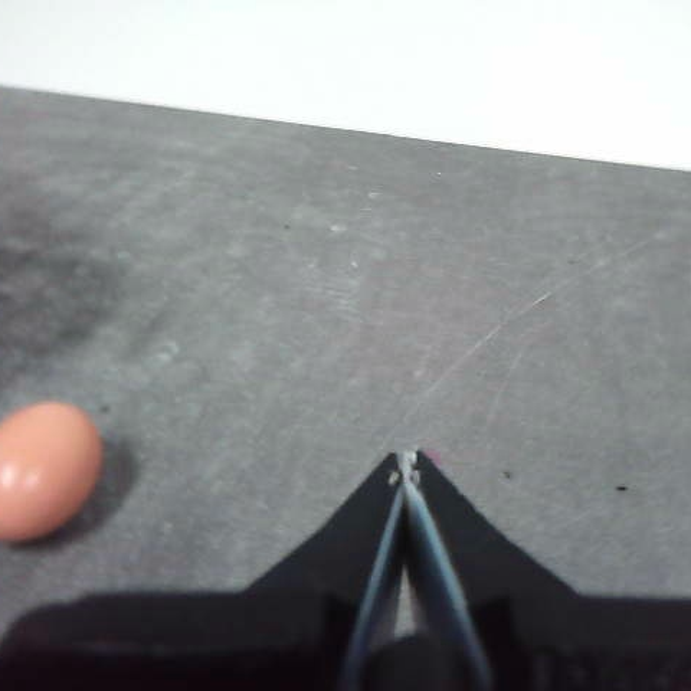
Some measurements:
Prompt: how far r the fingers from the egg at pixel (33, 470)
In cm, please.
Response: 17.2 cm.

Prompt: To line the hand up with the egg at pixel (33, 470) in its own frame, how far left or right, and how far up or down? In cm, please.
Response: Left 13.5 cm and down 5.7 cm.

